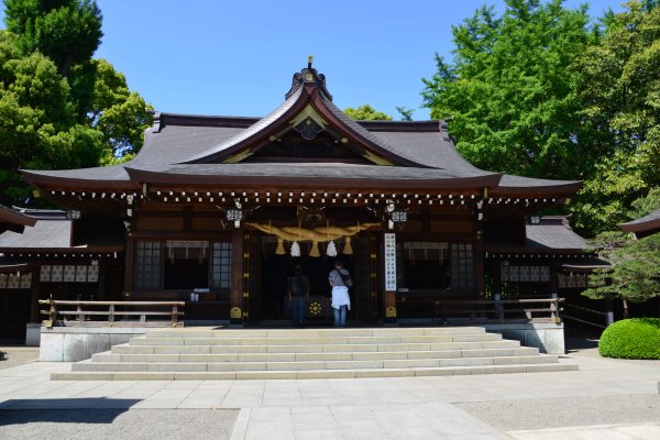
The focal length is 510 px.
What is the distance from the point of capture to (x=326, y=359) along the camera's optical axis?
1140 cm

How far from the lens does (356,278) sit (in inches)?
675

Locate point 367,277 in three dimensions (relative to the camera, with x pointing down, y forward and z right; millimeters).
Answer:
(1859, 16438, 1222)

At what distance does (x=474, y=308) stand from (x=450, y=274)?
1.41 metres

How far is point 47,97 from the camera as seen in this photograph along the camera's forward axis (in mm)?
24188

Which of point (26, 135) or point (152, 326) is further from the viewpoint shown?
point (26, 135)

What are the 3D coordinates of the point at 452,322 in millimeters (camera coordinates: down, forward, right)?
(3114, 15461, 3714)

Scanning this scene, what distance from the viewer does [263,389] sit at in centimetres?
917

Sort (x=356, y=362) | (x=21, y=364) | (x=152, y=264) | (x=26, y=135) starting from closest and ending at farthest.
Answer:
(x=356, y=362) → (x=21, y=364) → (x=152, y=264) → (x=26, y=135)

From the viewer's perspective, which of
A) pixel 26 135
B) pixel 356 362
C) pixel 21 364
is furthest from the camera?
pixel 26 135

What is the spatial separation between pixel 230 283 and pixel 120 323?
3.26 m

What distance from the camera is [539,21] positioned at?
28.2 meters

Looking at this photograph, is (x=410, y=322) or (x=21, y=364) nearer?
(x=21, y=364)

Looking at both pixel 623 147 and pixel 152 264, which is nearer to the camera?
pixel 152 264

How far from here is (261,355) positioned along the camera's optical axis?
37.4 ft

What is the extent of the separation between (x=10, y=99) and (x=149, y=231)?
12617 mm

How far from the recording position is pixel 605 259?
1912 cm

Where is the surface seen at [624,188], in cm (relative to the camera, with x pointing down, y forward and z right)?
(-135, 2192, 1263)

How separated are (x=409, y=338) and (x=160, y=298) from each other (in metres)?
7.68

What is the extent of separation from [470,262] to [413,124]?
763cm

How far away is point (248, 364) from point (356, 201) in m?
5.67

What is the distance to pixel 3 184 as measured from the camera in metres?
23.5

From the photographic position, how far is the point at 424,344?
39.9 ft
